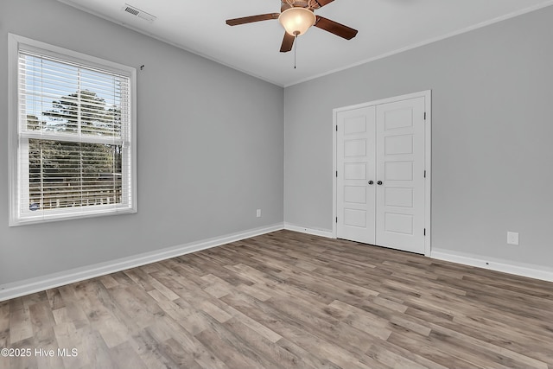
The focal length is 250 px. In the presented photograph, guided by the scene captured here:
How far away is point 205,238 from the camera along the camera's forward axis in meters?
3.80

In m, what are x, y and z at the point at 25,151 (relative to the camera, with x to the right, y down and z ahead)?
(-2.33, -0.30, 2.34)

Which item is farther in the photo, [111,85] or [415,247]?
[415,247]

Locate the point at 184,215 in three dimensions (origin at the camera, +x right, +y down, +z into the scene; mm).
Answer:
(-1301, 440, 3568)

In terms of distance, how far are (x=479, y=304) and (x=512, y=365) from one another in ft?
2.52

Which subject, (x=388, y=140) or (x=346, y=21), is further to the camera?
(x=388, y=140)

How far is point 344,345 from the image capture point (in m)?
1.65

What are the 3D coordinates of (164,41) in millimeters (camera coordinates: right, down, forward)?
(-1459, -1870, 3289)

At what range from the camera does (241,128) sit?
170 inches

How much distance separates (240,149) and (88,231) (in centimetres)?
240

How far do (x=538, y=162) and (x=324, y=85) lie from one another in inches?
119

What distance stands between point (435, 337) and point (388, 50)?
3545 mm

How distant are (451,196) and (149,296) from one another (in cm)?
362

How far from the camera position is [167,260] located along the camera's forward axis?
10.7ft

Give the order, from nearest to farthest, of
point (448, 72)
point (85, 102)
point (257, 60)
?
point (85, 102)
point (448, 72)
point (257, 60)

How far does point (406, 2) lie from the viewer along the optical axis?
2.59 m

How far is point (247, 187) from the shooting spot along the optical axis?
4.44 meters

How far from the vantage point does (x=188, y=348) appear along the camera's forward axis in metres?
1.62

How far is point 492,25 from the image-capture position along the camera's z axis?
2902 mm

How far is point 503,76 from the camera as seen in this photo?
2.86m

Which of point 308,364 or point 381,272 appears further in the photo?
point 381,272

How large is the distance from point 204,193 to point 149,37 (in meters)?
2.14

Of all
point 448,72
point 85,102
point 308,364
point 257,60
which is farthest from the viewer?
point 257,60
